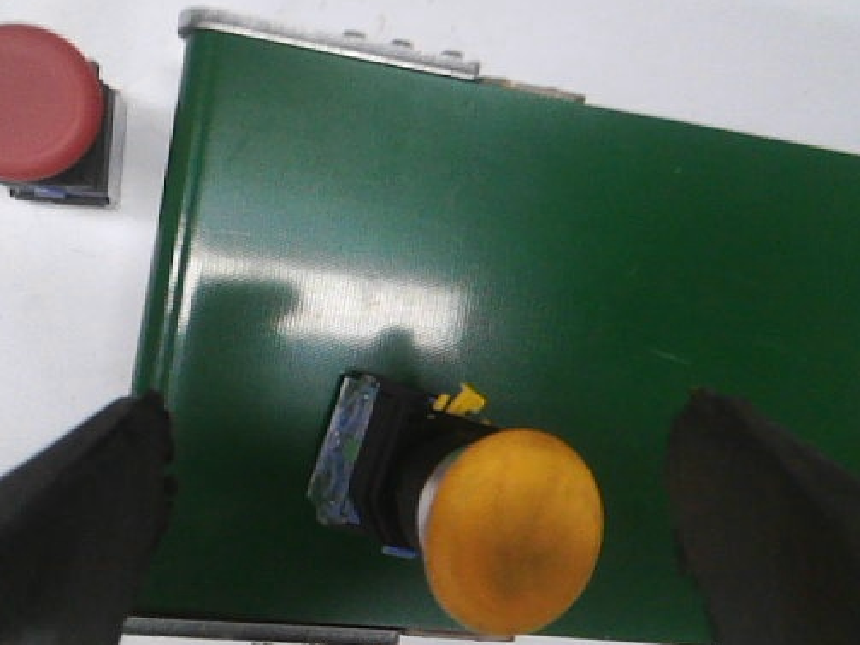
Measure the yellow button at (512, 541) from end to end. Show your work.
True size ≈ 3.4 cm
Edge pixels: (512, 430), (512, 633)
Apparent size = 633 - 430 = 203 px
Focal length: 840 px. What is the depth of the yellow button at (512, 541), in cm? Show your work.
Distance = focal length * true size / apparent size = 840 * 3.4 / 203 = 14.1 cm
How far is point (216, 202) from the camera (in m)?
0.22
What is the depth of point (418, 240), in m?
0.23
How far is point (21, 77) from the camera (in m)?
0.21
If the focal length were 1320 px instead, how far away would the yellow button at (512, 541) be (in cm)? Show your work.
Distance = focal length * true size / apparent size = 1320 * 3.4 / 203 = 22.1 cm
